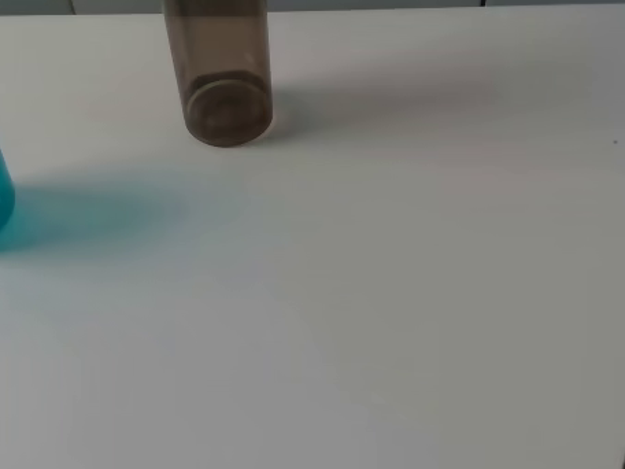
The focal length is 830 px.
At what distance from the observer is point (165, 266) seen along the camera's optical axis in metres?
0.483

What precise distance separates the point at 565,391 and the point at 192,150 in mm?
273

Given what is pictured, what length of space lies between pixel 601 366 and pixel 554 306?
0.041 m

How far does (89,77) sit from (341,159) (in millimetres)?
200

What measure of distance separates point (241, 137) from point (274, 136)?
0.022 meters

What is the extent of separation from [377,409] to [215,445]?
3.23 inches

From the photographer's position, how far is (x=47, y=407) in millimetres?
418

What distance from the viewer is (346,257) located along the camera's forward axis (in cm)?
48.7

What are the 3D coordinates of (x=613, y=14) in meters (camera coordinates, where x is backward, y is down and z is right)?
(-0.643, -0.163, 0.223)

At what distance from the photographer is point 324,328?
0.452 meters

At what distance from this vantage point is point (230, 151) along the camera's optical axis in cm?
54.5

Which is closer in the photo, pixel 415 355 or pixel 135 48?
pixel 415 355

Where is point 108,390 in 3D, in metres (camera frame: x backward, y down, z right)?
(-0.425, 0.080, -0.105)

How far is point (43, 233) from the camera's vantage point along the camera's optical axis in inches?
19.82

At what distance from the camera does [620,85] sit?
0.591m

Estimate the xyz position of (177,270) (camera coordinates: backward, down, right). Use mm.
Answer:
(-480, 21, -78)

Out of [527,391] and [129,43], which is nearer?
[527,391]

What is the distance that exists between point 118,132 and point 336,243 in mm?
178

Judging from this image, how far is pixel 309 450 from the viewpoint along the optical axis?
402 mm

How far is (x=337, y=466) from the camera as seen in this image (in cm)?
39.6

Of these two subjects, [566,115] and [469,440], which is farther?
[566,115]
